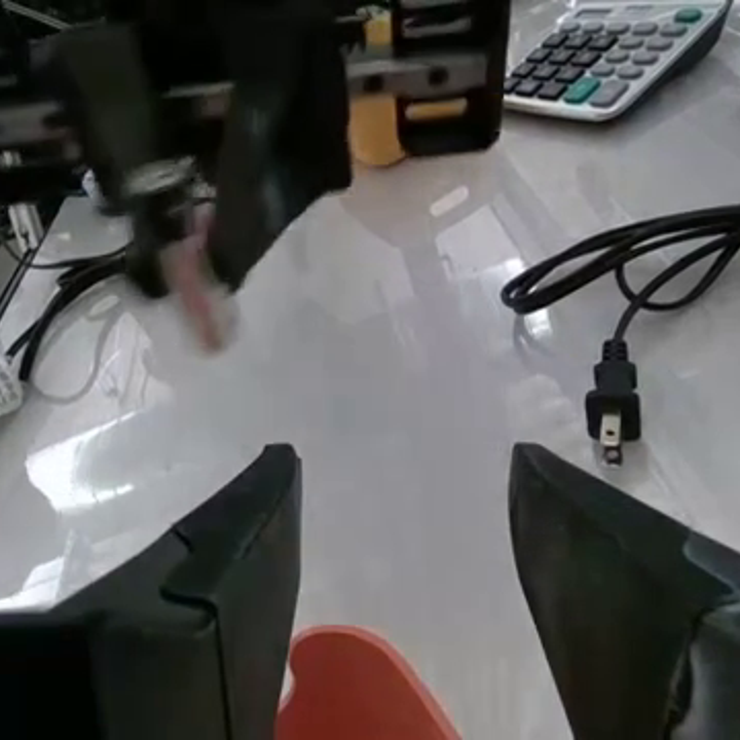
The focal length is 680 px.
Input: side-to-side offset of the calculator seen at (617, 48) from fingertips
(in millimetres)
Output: 165 millimetres to the right, approximately.
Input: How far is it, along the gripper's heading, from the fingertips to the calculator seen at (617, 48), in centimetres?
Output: About 40.1 centimetres, forward only.
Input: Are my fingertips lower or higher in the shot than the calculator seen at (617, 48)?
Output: The fingertips are lower in the shot.
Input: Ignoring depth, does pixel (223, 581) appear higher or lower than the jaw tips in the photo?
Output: In the photo, pixel (223, 581) appears lower than the jaw tips.
